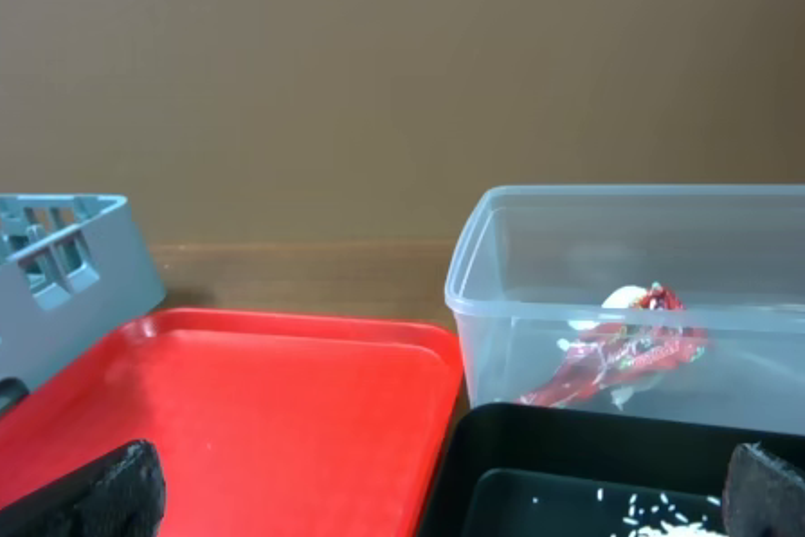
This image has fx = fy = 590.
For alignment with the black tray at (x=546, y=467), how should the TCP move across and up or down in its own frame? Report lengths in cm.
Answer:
right: 5.7 centimetres, down: 17.3 centimetres
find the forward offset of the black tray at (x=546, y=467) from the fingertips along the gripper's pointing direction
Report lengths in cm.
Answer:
17.8 centimetres
